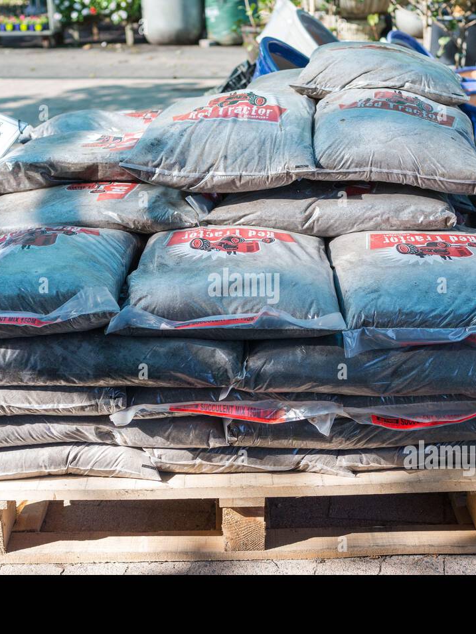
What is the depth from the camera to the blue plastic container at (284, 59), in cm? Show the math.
Edge pixels: (253, 72), (309, 60)
True size across the line of sight ~ 36.0 cm
Apparent size = sqrt((309 - 253)**2 + (72 - 60)**2) = 57 px
Focal length ~ 860 px
Distance from the camera = focal length * true size / apparent size = 860 * 36.0 / 57 = 543.2 cm
